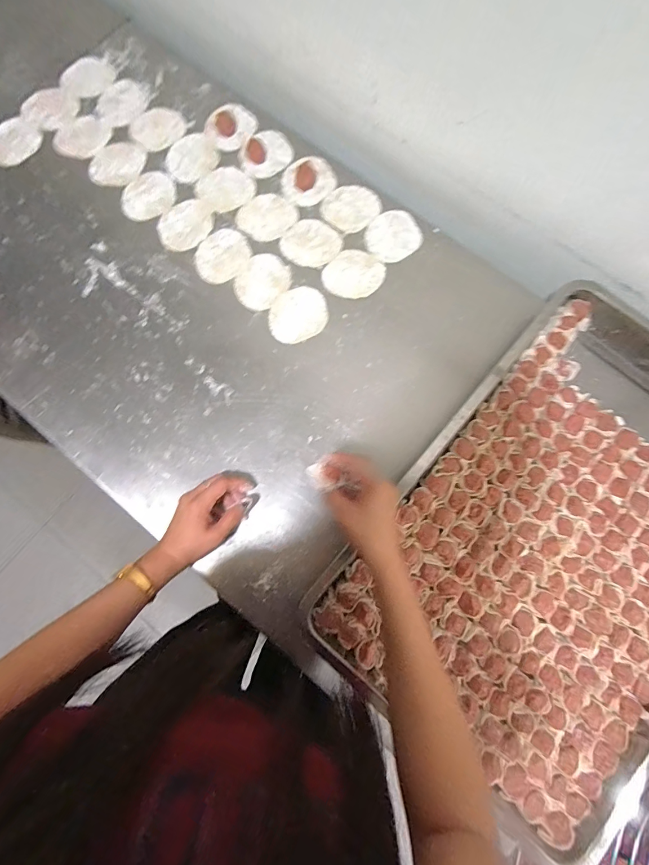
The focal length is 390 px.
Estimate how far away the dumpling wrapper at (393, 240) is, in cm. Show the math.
Edge pixels: (363, 237), (423, 237)
True size ≈ 9.2 cm
Apparent size = 423 - 363 = 60 px
Distance from the camera = focal length * true size / apparent size = 390 * 9.2 / 60 = 59.8 cm
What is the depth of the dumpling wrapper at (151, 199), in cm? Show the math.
Edge pixels: (121, 196), (176, 196)
True size ≈ 8.7 cm
Apparent size = 176 - 121 = 55 px
Distance from the camera = focal length * true size / apparent size = 390 * 8.7 / 55 = 61.7 cm
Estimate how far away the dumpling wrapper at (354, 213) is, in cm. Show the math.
Edge pixels: (331, 227), (369, 189)
True size ≈ 8.3 cm
Apparent size = sqrt((369 - 331)^2 + (227 - 189)^2) = 54 px
Distance from the camera = focal length * true size / apparent size = 390 * 8.3 / 54 = 59.9 cm
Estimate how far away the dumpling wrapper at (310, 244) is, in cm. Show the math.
Edge pixels: (289, 228), (331, 260)
True size ≈ 8.1 cm
Apparent size = sqrt((331 - 289)^2 + (260 - 228)^2) = 53 px
Distance from the camera = focal length * true size / apparent size = 390 * 8.1 / 53 = 59.6 cm
